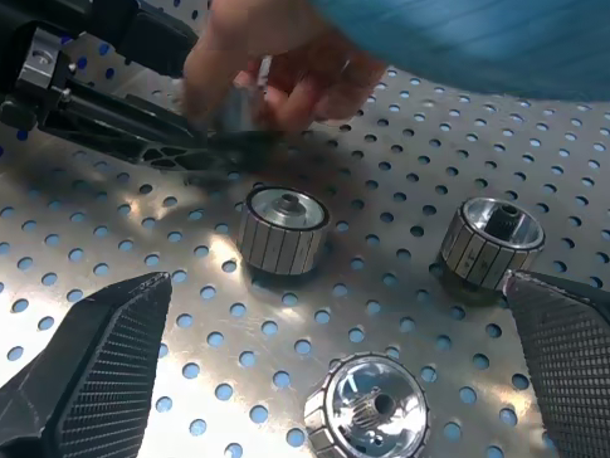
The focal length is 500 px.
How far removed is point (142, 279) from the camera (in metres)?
0.093

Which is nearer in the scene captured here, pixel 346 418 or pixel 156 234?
pixel 346 418

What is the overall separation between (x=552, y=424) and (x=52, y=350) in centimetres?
8.3

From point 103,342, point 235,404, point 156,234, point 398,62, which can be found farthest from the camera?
point 156,234

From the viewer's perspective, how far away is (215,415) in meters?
0.176

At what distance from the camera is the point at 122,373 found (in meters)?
0.075

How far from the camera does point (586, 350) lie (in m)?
0.078

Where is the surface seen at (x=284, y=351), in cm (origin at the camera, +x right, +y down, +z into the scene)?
(-0.8, 4.8, 19.4)

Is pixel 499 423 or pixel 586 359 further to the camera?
pixel 499 423

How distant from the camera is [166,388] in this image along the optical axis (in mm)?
180

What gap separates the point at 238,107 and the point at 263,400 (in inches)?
5.22

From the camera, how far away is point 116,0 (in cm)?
22.0

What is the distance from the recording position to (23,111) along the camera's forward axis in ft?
0.567

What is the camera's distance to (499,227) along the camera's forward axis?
0.679ft

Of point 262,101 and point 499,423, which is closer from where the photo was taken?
point 499,423

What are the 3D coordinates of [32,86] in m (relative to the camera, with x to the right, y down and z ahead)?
(-0.094, -0.049, 0.165)

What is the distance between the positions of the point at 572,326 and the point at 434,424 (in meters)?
0.112

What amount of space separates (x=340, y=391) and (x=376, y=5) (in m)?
0.113

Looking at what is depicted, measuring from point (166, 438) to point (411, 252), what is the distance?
13.0cm

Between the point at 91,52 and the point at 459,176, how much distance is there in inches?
8.04

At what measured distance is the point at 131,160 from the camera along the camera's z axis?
213 millimetres

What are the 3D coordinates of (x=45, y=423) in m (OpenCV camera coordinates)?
(-0.030, 0.023, 0.056)

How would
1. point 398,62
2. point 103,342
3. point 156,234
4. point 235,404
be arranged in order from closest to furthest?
point 103,342
point 398,62
point 235,404
point 156,234
